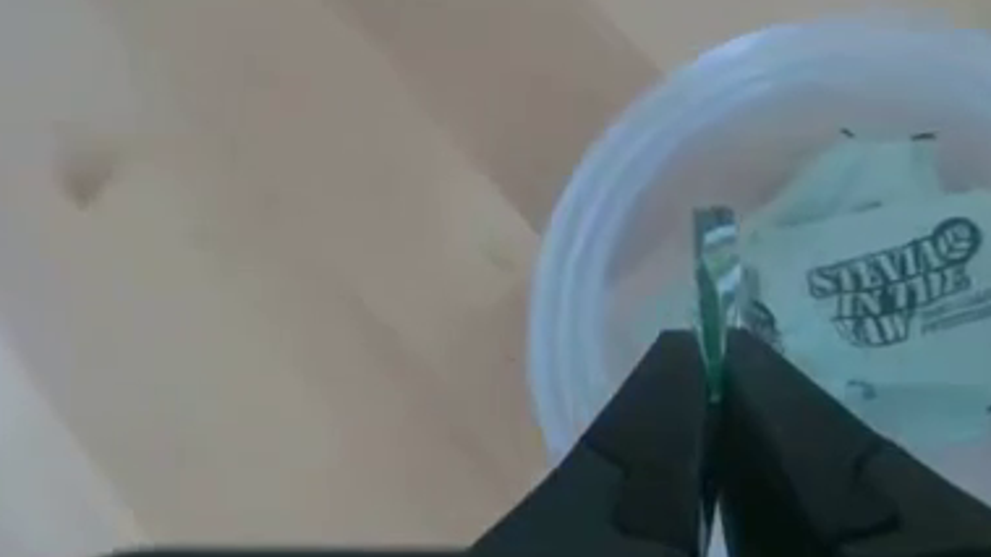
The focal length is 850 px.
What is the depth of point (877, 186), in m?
0.150
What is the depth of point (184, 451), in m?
0.226
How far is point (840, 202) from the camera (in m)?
0.152
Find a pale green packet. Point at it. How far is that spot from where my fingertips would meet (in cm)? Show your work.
Where the fingertips would meet: pixel (694, 371), depth: about 10.9 cm
Pale green packet: pixel (924, 291), depth: about 14.6 cm
Ahead = object depth - fingertip depth = 14.6 - 10.9 = 3.7 cm
Right of the fingertips: about 4.3 cm
Down from the fingertips: about -0.7 cm
Straight-line distance = sqrt(ahead^2 + right^2 + down^2) = sqrt(3.7^2 + 4.3^2 + (-0.7)^2) = 5.7 cm
